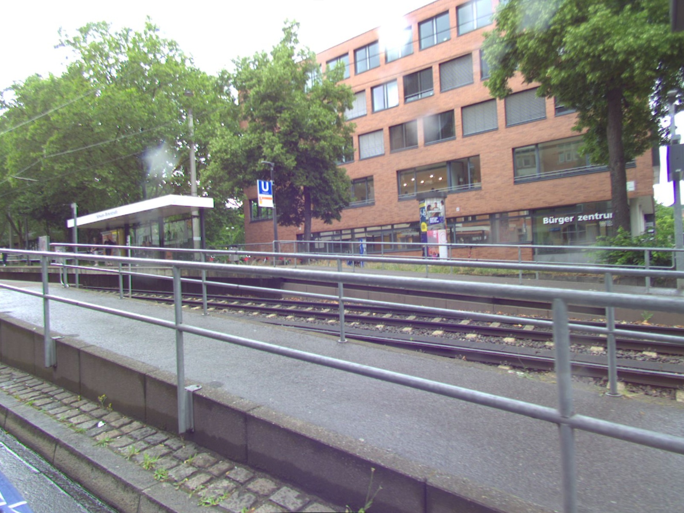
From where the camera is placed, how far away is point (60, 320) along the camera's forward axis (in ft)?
17.5

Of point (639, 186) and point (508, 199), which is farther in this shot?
point (508, 199)

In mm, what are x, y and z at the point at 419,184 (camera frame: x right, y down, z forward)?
(6557, -6025, 36896)

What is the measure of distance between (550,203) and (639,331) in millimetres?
19175

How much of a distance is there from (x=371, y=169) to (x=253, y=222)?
13721mm

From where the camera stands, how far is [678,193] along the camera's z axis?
393 inches

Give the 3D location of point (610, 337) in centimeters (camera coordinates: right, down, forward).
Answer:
(479, 142, 789)

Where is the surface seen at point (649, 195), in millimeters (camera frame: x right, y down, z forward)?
(16019, -3094, 23114)

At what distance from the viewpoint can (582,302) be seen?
942 centimetres

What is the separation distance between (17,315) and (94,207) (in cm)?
3686

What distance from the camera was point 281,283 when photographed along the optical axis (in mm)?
15086

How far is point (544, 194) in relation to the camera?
25.6m

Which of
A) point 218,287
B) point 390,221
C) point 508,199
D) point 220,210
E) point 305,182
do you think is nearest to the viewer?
point 218,287

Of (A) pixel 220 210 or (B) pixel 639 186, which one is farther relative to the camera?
(A) pixel 220 210

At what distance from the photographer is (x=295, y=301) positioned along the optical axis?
14138 mm

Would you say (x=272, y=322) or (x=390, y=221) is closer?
(x=272, y=322)

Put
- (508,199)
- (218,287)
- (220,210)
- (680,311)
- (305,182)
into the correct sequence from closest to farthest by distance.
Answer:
(680,311) < (218,287) < (305,182) < (508,199) < (220,210)

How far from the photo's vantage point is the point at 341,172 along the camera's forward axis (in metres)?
27.4

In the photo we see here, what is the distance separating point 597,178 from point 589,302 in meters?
17.8

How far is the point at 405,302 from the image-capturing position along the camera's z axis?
11900mm

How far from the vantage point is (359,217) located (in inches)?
1305

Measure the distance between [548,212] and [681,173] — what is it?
16495 millimetres

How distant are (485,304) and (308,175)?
1382 cm
